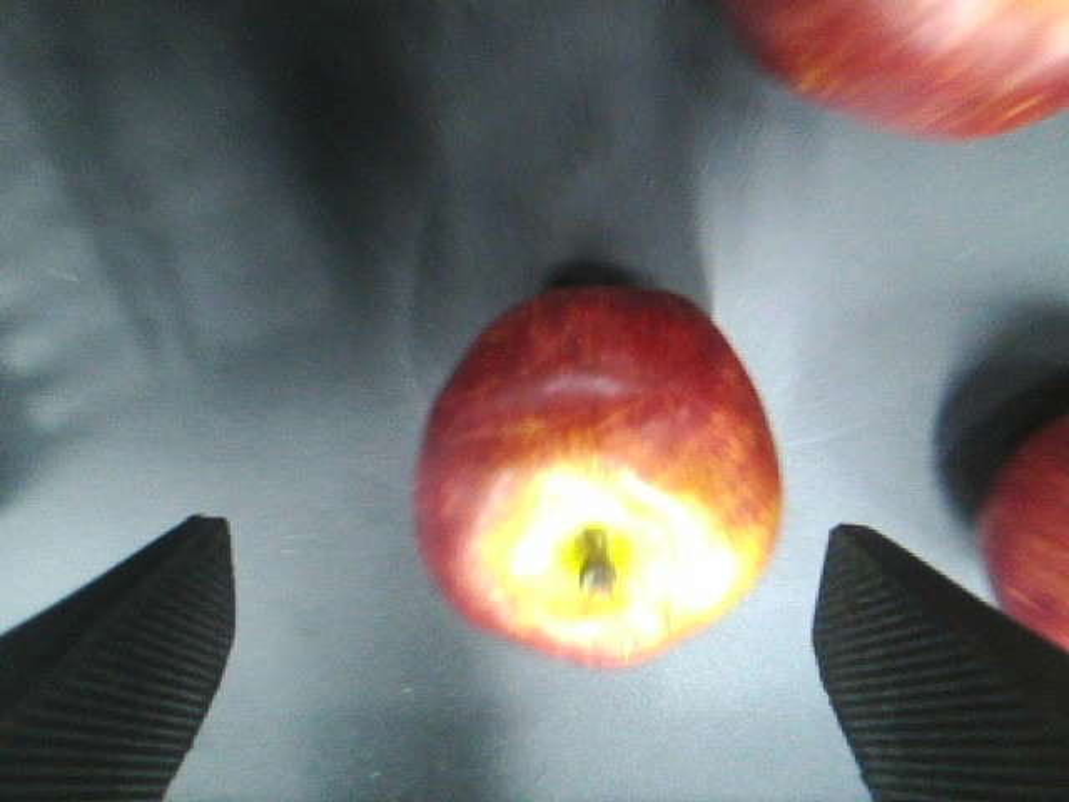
Q1. How far does the camera sit from the red apple?
(A) 145 mm
(B) 252 mm
(C) 48 mm
(D) 83 mm
A1. (A) 145 mm

Q2. need width of the red apple
(A) 49 mm
(B) 69 mm
A2. (B) 69 mm

